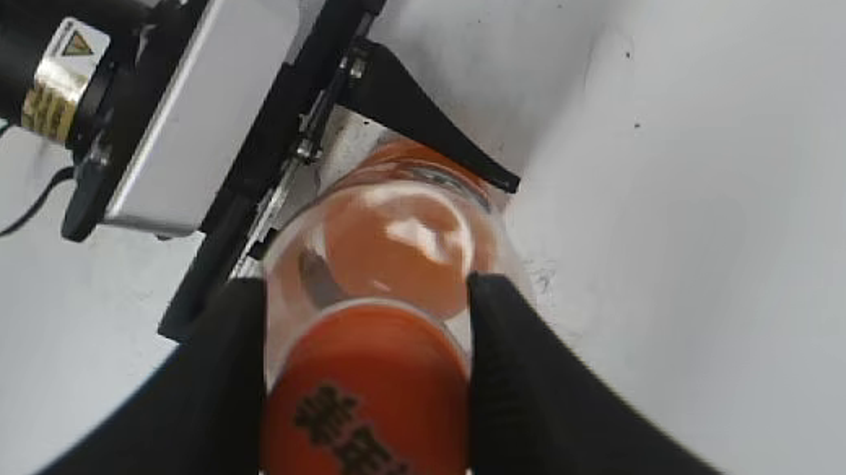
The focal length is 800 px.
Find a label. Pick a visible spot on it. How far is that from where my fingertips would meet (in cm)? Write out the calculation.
Where the fingertips would meet: pixel (370, 341), depth ≈ 12.1 cm
Label: pixel (75, 49), depth ≈ 24.8 cm
Ahead = object depth - fingertip depth = 24.8 - 12.1 = 12.7 cm
Right of the fingertips ≈ -9.2 cm
Down from the fingertips ≈ -6.4 cm
Straight-line distance = √(ahead² + right² + down²) = √(12.7² + (-9.2)² + (-6.4)²) = 16.9 cm
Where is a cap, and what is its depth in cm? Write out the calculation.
Position in the image: (365, 425)
Edge pixels: (264, 427), (466, 427)
Span in pixels = 466 - 264 = 202 px
Actual span ≈ 2.8 cm
Distance from the camera = focal length · actual span / span in pixels = 800 · 2.8 / 202 = 11.1 cm
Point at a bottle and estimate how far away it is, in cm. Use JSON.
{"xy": [368, 331], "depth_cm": 11.1}
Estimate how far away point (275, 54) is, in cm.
20.2
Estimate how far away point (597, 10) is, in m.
0.324
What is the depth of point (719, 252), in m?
0.330
